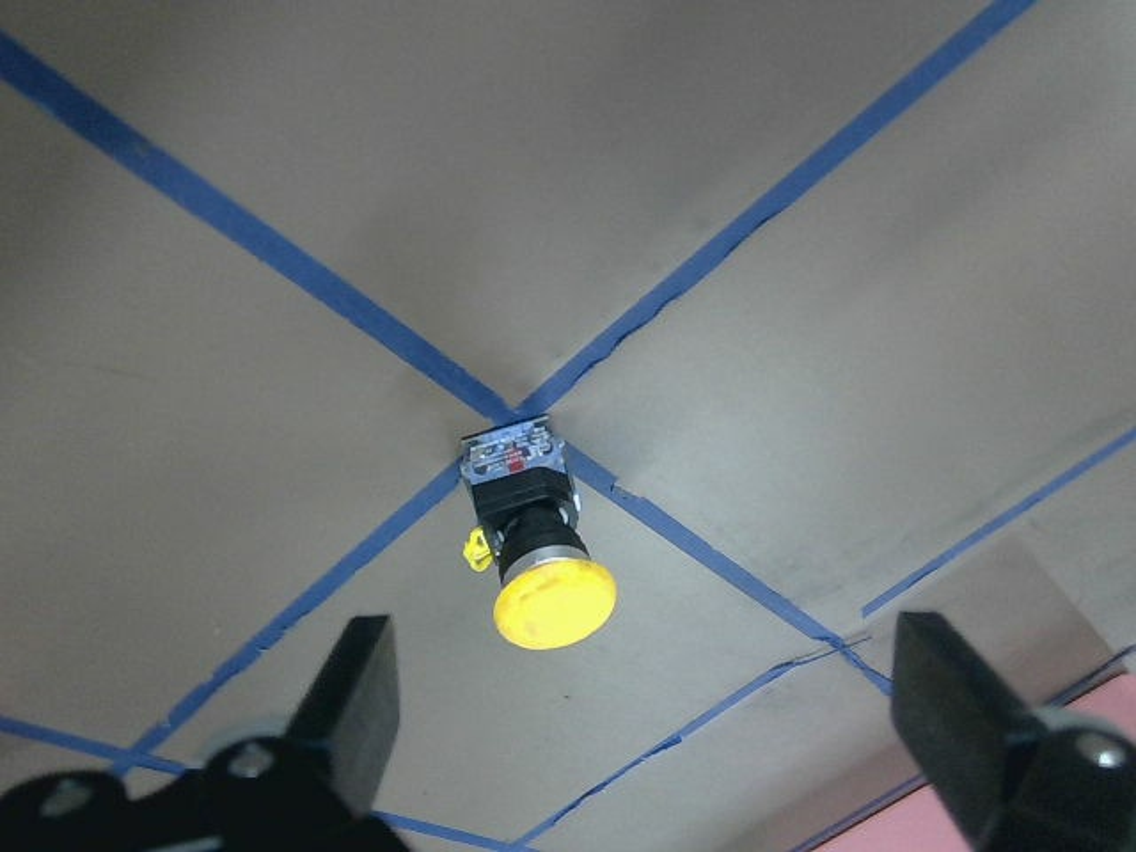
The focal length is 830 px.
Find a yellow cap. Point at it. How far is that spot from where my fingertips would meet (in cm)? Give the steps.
Where the fingertips would meet: at (641, 625), depth: about 15.9 cm
Yellow cap: at (554, 604), depth: about 23.4 cm
Ahead = object depth - fingertip depth = 23.4 - 15.9 = 7.5 cm
Right of the fingertips: about -1.9 cm
Down from the fingertips: about 1.2 cm
Straight-line distance = sqrt(ahead^2 + right^2 + down^2) = sqrt(7.5^2 + (-1.9)^2 + 1.2^2) = 7.8 cm
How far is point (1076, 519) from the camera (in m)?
0.413
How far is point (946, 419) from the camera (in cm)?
33.8
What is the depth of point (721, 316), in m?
0.276
